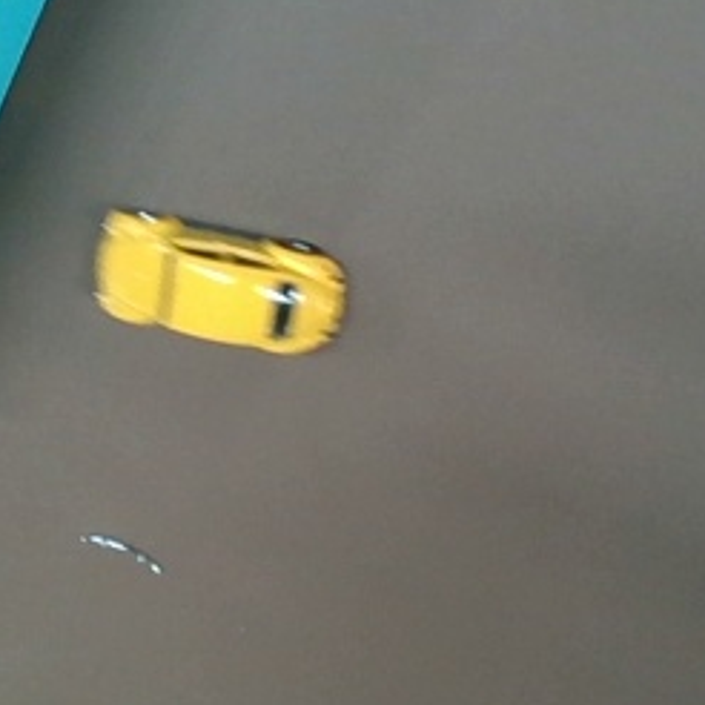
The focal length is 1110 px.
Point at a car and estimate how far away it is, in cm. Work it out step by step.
Position in the image: (187, 276)
Edges: (99, 260), (341, 307)
Apparent size = √((341 - 99)² + (307 - 260)²) = 247 px
Real size ≈ 11.0 cm
Depth = focal length × real size / apparent size = 1110 × 11.0 / 247 = 49.4 cm
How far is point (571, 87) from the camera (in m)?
0.448
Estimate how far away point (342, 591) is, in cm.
54.6
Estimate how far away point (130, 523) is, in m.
0.549
